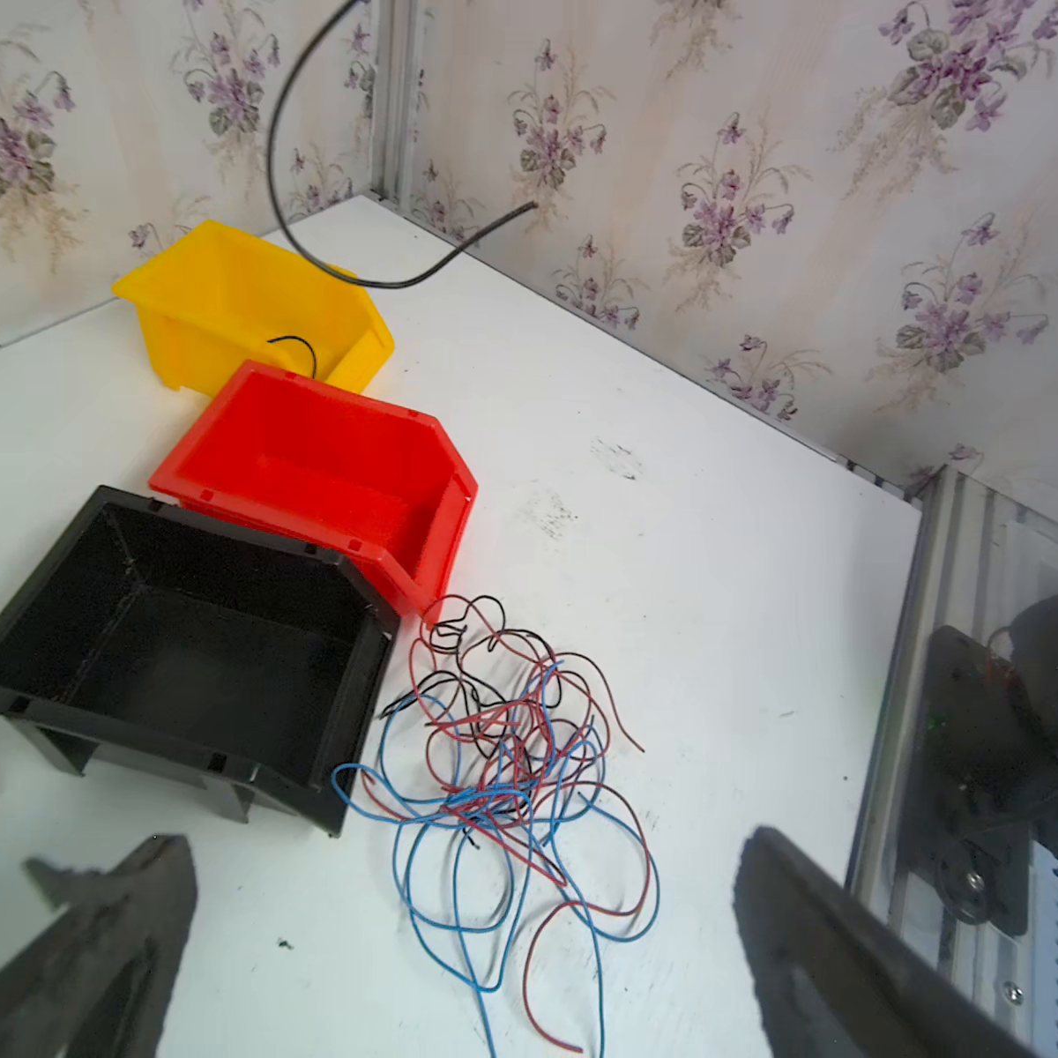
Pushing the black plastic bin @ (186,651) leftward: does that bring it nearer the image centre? No.
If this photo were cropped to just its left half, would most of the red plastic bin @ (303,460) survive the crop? Yes.
